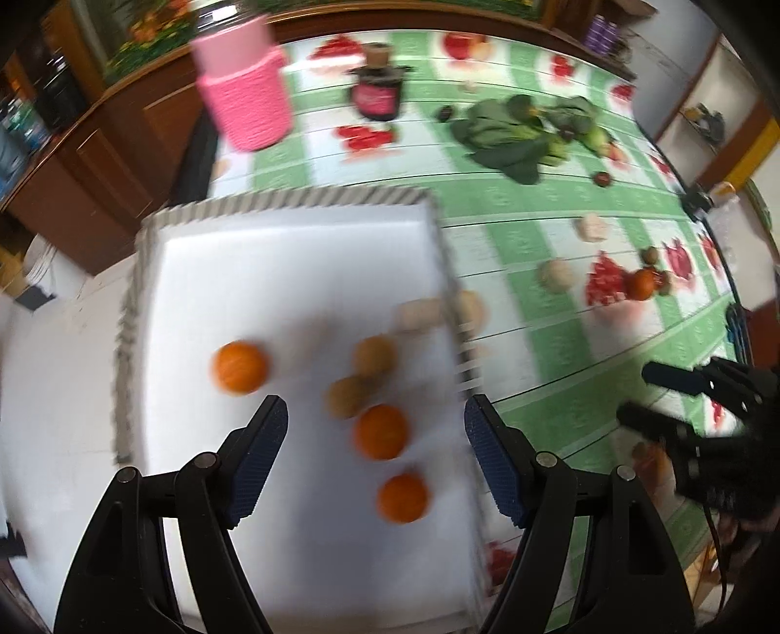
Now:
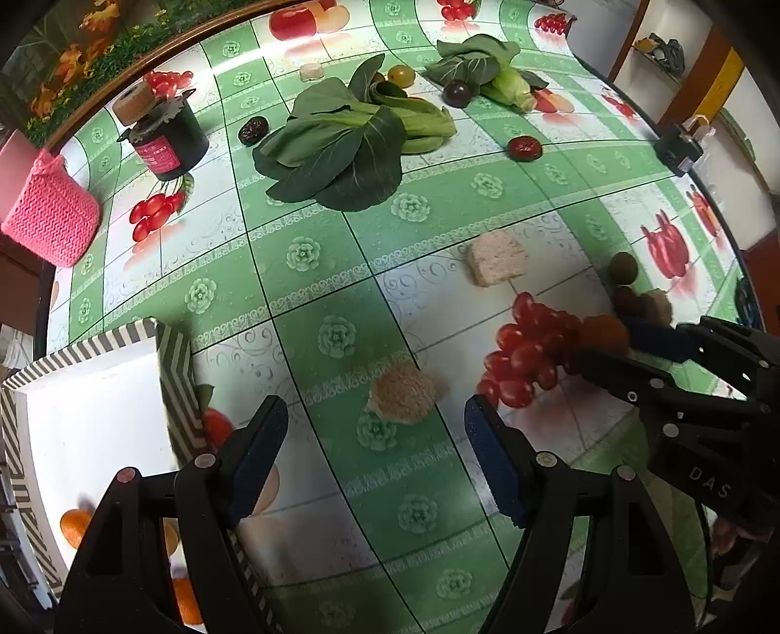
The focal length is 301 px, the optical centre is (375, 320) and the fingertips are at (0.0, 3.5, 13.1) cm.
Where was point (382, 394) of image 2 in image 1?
[543, 277]
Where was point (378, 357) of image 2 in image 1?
[541, 258]
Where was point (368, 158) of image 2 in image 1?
[530, 158]
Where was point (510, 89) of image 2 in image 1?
[595, 140]
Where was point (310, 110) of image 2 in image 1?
[498, 118]
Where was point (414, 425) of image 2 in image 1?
[558, 297]
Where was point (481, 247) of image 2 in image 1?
[588, 218]
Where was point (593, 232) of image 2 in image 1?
[635, 234]
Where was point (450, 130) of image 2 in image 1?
[566, 157]
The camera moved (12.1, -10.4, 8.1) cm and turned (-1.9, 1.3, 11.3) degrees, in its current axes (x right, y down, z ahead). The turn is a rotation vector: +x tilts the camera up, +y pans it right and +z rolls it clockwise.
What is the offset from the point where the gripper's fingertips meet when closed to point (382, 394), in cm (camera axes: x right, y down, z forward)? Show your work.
Same point in image 1: (543, 277)
Lens distortion: too large to triangulate
Estimated depth ≈ 12.2 cm
Right of the camera = (x − centre x) × depth / focal length = (382 − 375) × 12.2 / 301 = 0.3 cm
Down from the camera = (y − centre y) × depth / focal length = (394 − 320) × 12.2 / 301 = 3.0 cm
Offset = (right, down, depth) − fingertips = (0.3, 3.0, 12.2) − (0.0, 3.5, 13.1) = (0.3, -0.5, -0.9) cm
Would closing now pinch that exact spot? yes
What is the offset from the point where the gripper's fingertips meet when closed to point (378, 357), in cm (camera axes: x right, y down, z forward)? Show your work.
Same point in image 1: (541, 258)
Lens distortion: too large to triangulate
Estimated depth ≈ 14.4 cm
Right of the camera = (x − centre x) × depth / focal length = (378 − 375) × 14.4 / 301 = 0.1 cm
Down from the camera = (y − centre y) × depth / focal length = (357 − 320) × 14.4 / 301 = 1.8 cm
Offset = (right, down, depth) − fingertips = (0.1, 1.8, 14.4) − (0.0, 3.5, 13.1) = (0.1, -1.7, 1.3) cm
Would closing now pinch that exact spot? no
